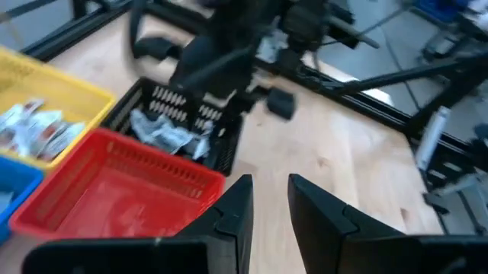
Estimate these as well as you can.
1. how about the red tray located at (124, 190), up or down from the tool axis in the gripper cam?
down
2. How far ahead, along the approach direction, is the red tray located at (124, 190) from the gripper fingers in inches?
5.8 in
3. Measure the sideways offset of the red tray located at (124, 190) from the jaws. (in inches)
5.9 in left
